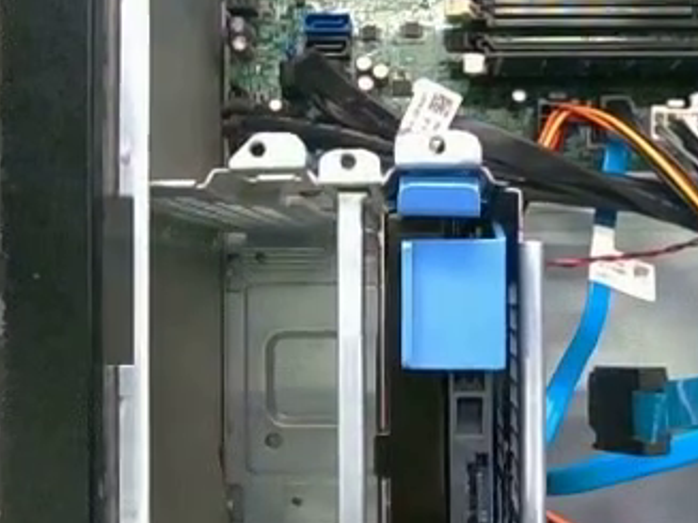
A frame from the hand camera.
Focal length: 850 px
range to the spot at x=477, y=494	17.3 centimeters
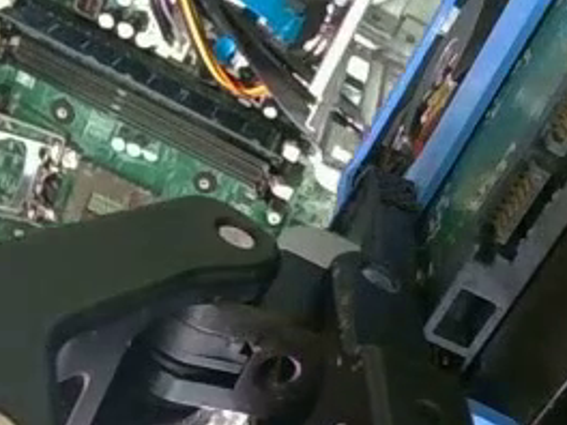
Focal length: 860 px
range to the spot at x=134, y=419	10.4 centimeters
